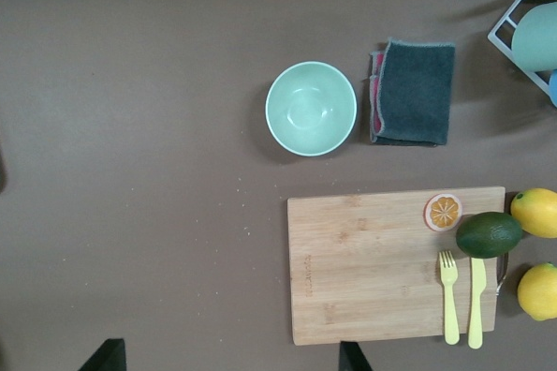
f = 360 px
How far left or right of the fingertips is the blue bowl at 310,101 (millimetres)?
Approximately 85 mm to the right.
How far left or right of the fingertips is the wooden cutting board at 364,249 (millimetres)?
Approximately 174 mm to the right.
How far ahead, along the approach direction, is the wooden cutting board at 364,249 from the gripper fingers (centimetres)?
Around 38.5 cm forward.
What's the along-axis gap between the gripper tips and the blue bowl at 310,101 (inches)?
Around 14.4 in to go.
